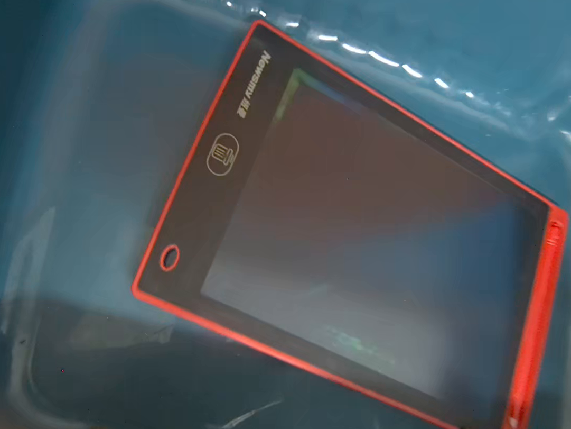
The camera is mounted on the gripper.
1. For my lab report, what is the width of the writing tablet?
141 mm.
